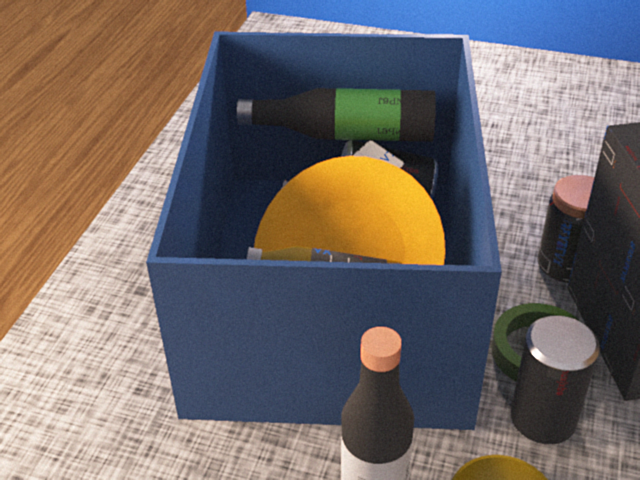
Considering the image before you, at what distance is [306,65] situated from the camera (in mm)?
1058

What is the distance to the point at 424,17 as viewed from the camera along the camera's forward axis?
4.767ft

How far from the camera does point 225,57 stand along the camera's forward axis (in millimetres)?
1056

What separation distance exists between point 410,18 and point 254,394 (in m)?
0.827

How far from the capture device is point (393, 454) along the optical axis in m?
0.710

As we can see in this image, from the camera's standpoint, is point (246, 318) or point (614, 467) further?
point (614, 467)

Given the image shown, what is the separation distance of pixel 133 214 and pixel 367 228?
0.371m

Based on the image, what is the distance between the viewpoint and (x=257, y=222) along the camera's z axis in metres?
1.114

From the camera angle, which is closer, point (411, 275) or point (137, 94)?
point (411, 275)

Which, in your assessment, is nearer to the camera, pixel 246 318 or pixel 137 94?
pixel 246 318

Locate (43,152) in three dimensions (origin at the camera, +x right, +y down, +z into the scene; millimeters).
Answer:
(-811, -257, 2567)

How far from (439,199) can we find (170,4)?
2370mm

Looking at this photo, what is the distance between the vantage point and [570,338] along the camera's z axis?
80.3 cm

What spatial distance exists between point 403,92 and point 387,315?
1.129ft

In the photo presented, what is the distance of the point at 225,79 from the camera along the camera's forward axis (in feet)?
3.534

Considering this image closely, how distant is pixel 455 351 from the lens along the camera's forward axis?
798 millimetres

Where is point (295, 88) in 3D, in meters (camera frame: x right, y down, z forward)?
(-0.030, -0.187, 1.080)

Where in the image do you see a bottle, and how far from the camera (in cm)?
(348, 114), 100.8 cm
